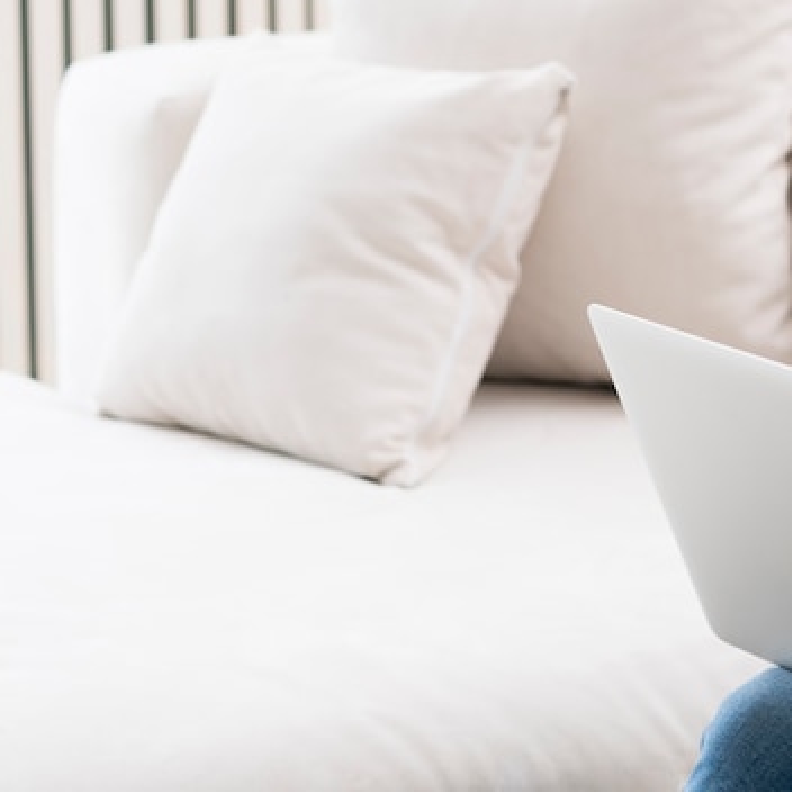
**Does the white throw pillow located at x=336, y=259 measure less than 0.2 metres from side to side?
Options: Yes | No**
No

